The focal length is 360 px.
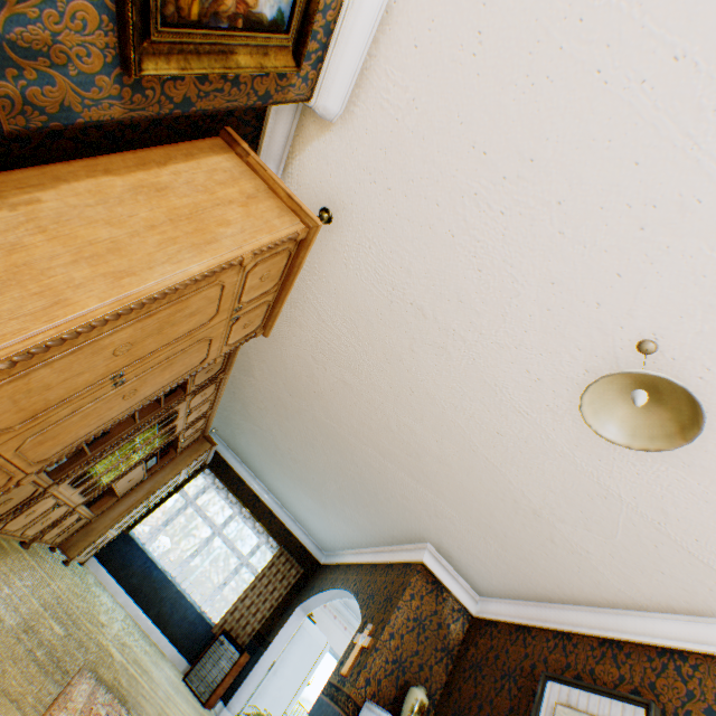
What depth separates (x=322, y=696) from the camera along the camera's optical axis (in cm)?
441

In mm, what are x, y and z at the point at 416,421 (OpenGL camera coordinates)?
(636, -684, -3875)

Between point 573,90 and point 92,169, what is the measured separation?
2490 millimetres

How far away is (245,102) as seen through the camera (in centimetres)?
202

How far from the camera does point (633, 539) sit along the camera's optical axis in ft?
9.89

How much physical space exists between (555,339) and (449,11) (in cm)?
203

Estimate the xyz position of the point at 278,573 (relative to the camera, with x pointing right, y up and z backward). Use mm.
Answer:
(-1737, -4676, -7773)

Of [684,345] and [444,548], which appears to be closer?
[684,345]

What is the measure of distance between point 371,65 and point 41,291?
7.39 ft

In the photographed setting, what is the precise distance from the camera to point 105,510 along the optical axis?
5.57 meters

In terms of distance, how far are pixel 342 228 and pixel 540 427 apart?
7.76ft

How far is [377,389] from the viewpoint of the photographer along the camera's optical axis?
3.99 meters

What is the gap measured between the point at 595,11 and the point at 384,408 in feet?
11.1

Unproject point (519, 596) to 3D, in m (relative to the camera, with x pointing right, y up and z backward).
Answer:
(2.04, -3.01, -4.51)

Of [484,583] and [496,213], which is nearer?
[496,213]

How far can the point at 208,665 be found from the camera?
20.4 ft

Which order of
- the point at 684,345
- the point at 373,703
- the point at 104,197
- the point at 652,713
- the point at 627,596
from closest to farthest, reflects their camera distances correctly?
the point at 104,197, the point at 684,345, the point at 652,713, the point at 627,596, the point at 373,703

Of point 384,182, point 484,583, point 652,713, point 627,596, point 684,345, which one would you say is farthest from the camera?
point 484,583

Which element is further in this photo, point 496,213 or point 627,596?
point 627,596

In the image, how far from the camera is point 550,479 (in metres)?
3.20

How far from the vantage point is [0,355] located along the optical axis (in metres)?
1.34

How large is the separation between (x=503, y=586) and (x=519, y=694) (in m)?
1.04

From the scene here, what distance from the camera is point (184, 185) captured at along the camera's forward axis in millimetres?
2092
